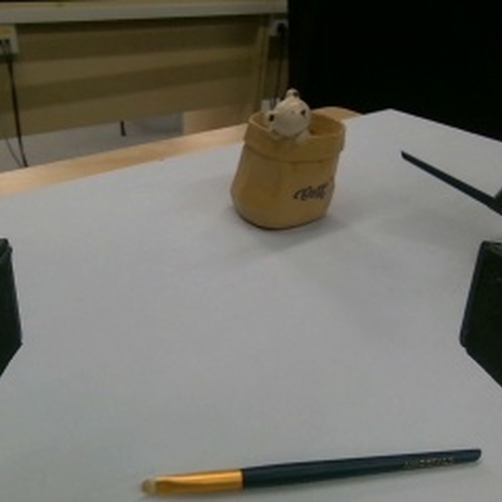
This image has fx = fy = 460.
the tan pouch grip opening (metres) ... 0.08
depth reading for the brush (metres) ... 0.19
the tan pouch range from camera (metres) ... 0.34
